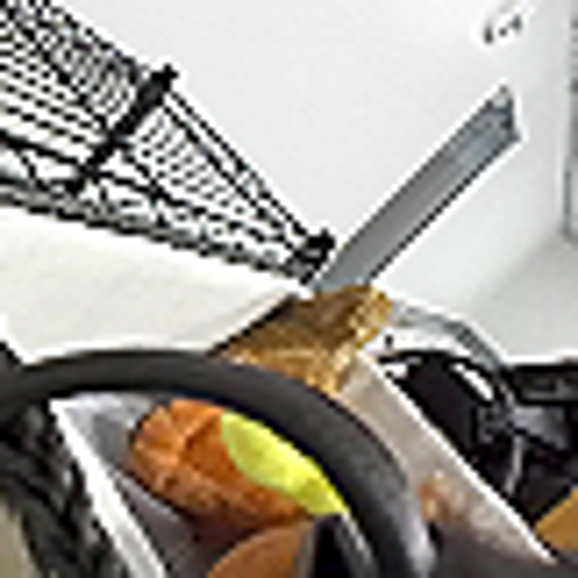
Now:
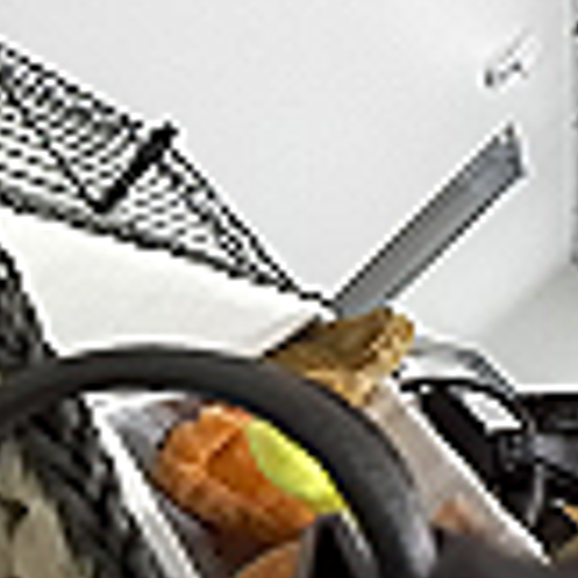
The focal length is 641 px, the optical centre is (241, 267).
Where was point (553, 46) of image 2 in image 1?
[551, 1]
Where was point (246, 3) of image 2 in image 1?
out of view
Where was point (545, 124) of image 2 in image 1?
[540, 85]
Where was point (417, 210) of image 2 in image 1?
[408, 175]
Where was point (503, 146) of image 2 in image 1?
[496, 109]
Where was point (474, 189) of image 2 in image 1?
[466, 153]
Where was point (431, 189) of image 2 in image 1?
[423, 153]
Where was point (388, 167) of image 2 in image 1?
[380, 129]
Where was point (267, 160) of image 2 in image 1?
[257, 119]
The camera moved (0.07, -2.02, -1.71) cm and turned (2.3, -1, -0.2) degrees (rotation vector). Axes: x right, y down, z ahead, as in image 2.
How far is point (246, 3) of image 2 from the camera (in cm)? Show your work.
Match in image 1: out of view, so can't triangulate
Estimated depth ~ 77.4 cm
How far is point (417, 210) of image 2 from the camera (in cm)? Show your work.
Match in image 1: (408, 175)
Lens distortion: small
With the camera's turn undone = (408, 175) rotated by (-2.3, 1, 0.2) degrees = (419, 201)
Shift in y = 201 - 210 = -9 px, too small to triangulate
Estimated depth ~ 159.9 cm
